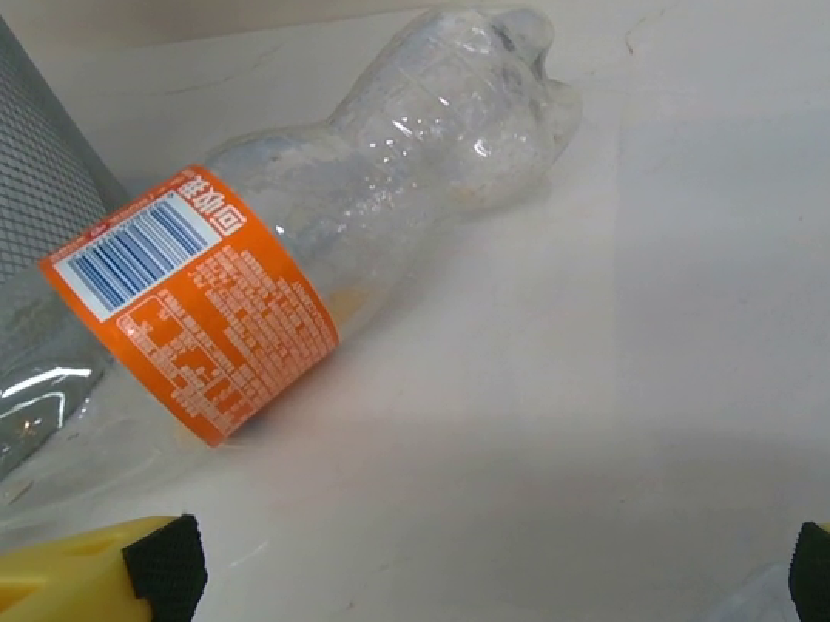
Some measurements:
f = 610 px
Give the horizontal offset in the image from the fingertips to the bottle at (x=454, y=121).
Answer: left 1.4 centimetres
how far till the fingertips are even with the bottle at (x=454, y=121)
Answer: 14.7 centimetres
